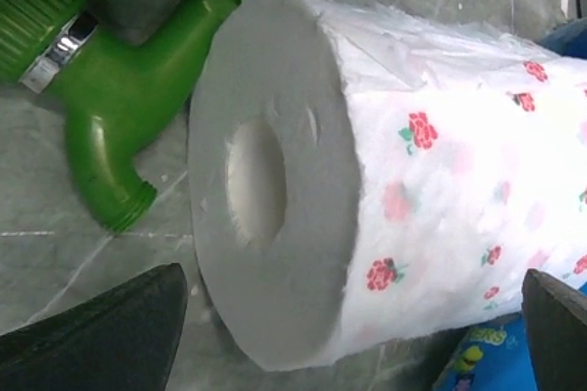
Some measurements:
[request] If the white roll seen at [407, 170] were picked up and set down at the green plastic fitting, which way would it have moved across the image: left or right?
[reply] Left
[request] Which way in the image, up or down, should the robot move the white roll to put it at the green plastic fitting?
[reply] Up
